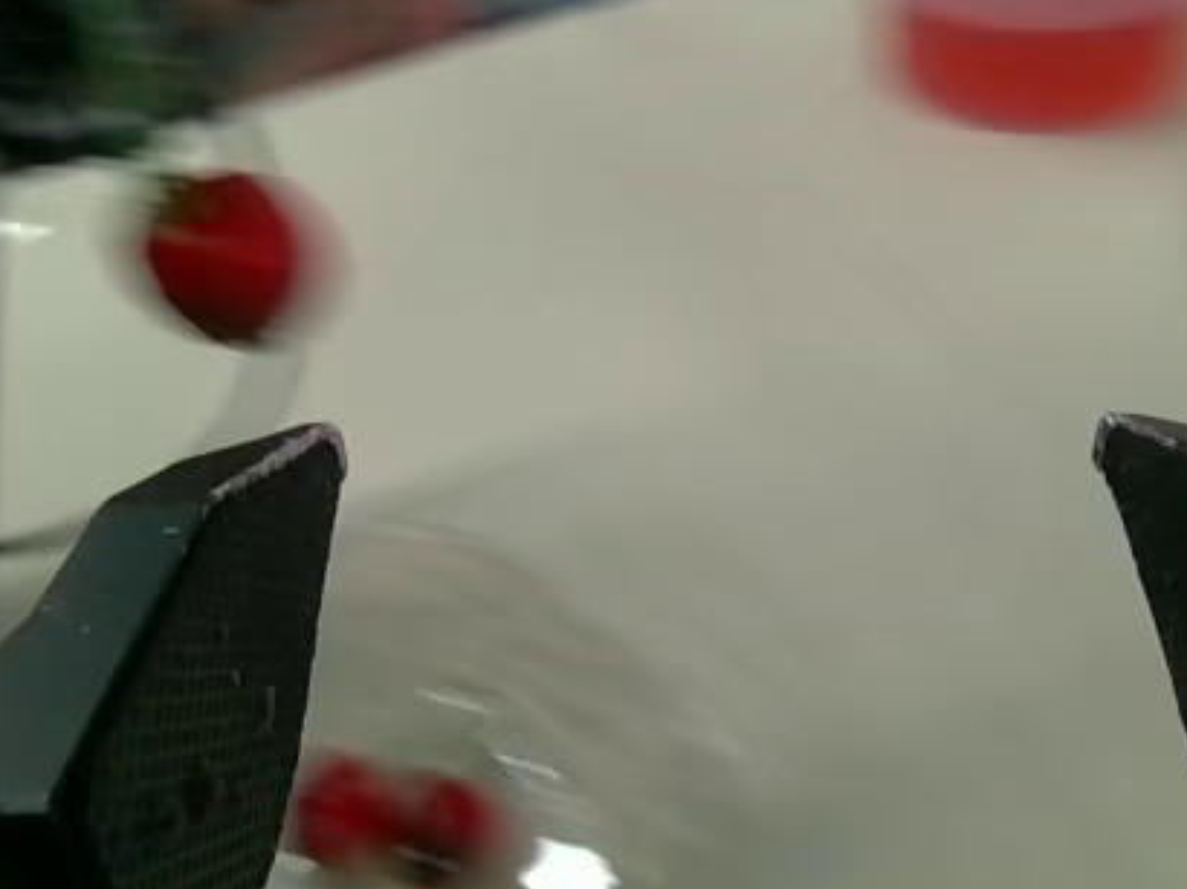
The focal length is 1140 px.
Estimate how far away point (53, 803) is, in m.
0.06
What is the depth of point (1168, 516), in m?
0.09
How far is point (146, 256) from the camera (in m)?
0.20
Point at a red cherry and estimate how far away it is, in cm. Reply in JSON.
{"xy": [343, 803], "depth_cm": 32.4}
